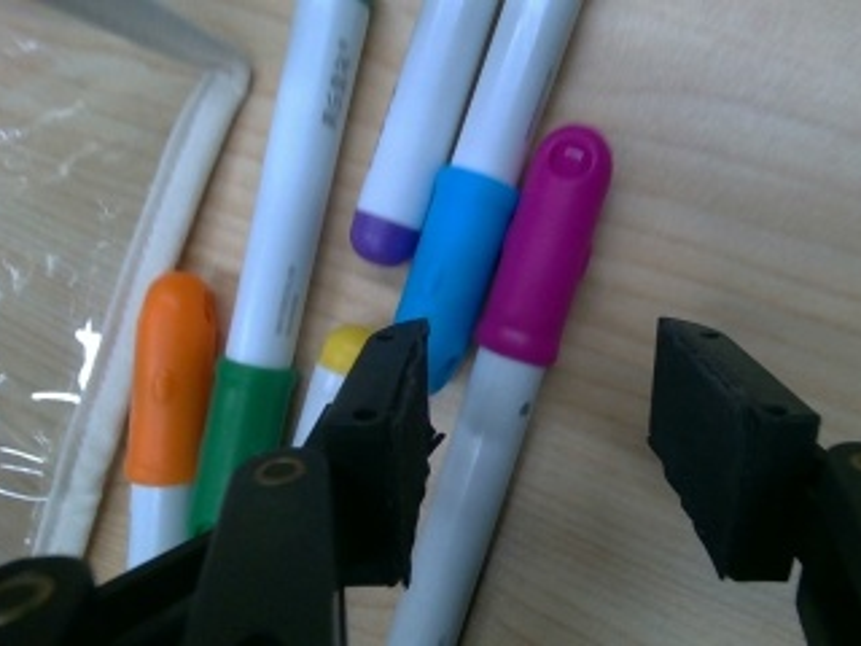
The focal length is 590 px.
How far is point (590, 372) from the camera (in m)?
0.128
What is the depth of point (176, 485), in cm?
13.1
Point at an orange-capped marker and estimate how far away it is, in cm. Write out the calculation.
Pixel: (170, 375)
Opposite edges: (131, 417), (203, 424)
Span in the image = √((203 - 131)² + (424 - 417)²) = 72 px
Physical span ≈ 1.6 cm
Depth = focal length · physical span / span in the image = 590 · 1.6 / 72 = 13.1 cm
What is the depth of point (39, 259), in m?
0.149
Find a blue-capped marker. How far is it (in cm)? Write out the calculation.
Pixel: (461, 254)
Opposite edges: (440, 174), (517, 200)
Span in the image = √((517 - 440)² + (200 - 174)²) = 81 px
Physical span ≈ 1.6 cm
Depth = focal length · physical span / span in the image = 590 · 1.6 / 81 = 11.7 cm
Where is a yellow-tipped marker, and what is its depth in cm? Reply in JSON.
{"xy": [337, 356], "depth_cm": 12.3}
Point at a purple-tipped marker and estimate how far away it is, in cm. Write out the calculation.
Pixel: (413, 133)
Opposite edges: (388, 115), (452, 137)
Span in the image = √((452 - 388)² + (137 - 115)²) = 68 px
Physical span ≈ 1.4 cm
Depth = focal length · physical span / span in the image = 590 · 1.4 / 68 = 12.1 cm
